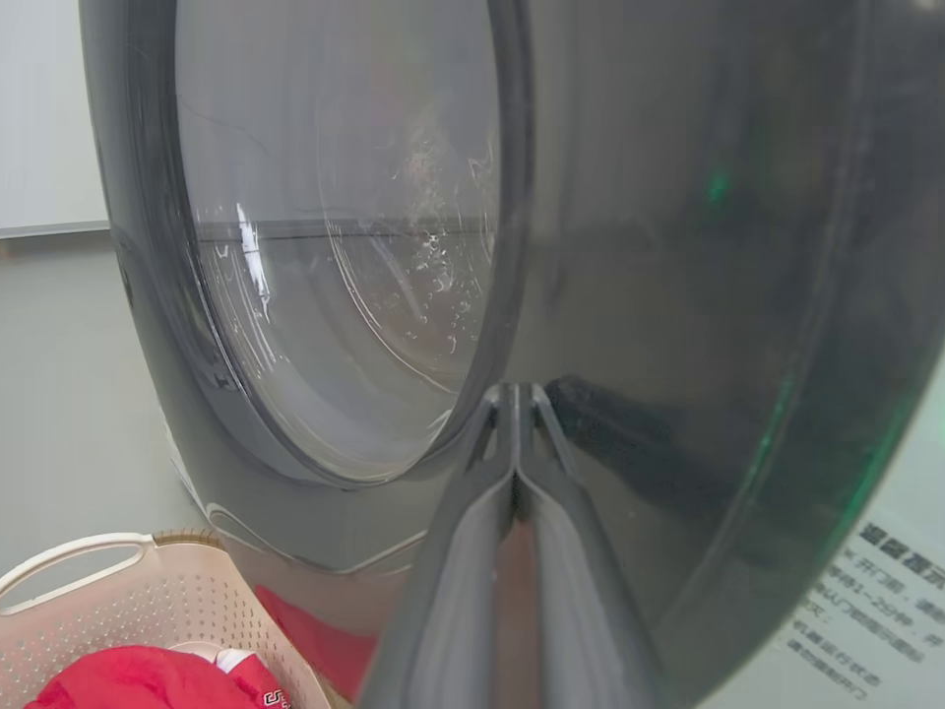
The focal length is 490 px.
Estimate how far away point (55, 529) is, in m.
0.51
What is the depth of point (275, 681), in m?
0.36
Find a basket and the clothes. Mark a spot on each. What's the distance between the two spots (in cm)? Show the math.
Basket: pixel (64, 561), depth ≈ 34.7 cm
Clothes: pixel (152, 679), depth ≈ 34.3 cm
Gap in the image plane ≈ 10.8 cm
Depth gap = 34.7 − 34.3 = 0.4 cm
Distance = √(gap in the image plane² + depth gap²) = √(10.8² + 0.4²) = 10.8 cm
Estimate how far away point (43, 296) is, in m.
0.83
